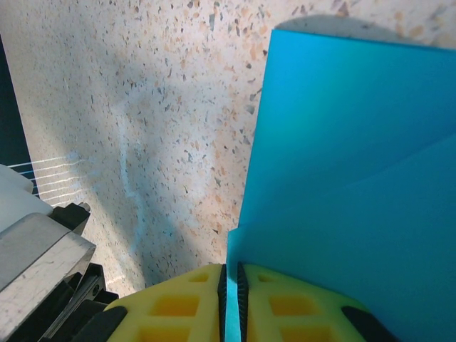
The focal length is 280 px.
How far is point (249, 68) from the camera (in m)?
0.075
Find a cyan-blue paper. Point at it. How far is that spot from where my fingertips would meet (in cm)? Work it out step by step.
Where the fingertips would meet: pixel (233, 277), depth ≈ 9.3 cm
Cyan-blue paper: pixel (349, 210), depth ≈ 5.8 cm
Ahead = object depth − fingertip depth = 5.8 − 9.3 = -3.5 cm
Right of the fingertips ≈ 2.4 cm
Down from the fingertips ≈ -2.7 cm
Distance = √(ahead² + right² + down²) = √((-3.5)² + 2.4² + (-2.7)²) = 5.0 cm
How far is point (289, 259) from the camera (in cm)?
7.4
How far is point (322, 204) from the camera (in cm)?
6.3
